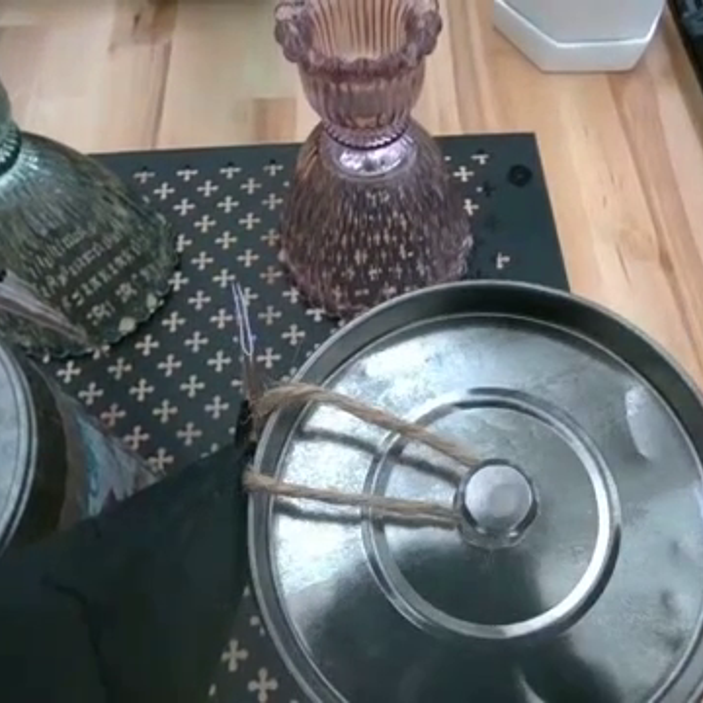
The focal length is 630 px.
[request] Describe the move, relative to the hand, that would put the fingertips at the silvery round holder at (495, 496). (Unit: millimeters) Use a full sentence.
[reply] The gripper-frame move from the fingertips to the silvery round holder at (495, 496) is 1 millimetre right, 2 millimetres down and 6 millimetres back.
